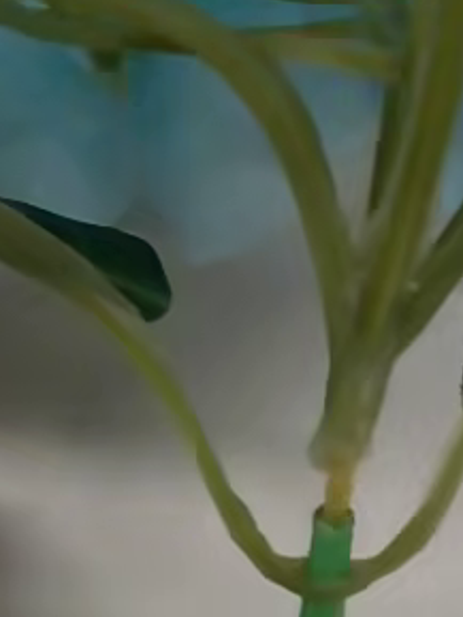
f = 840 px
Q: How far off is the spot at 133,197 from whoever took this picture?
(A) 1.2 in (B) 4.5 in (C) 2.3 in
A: (B)
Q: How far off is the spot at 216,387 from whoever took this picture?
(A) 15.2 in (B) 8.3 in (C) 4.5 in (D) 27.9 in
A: (C)
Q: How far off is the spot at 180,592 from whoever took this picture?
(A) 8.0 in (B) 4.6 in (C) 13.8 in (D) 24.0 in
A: (B)
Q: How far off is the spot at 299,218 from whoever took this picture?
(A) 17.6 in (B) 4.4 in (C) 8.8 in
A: (B)
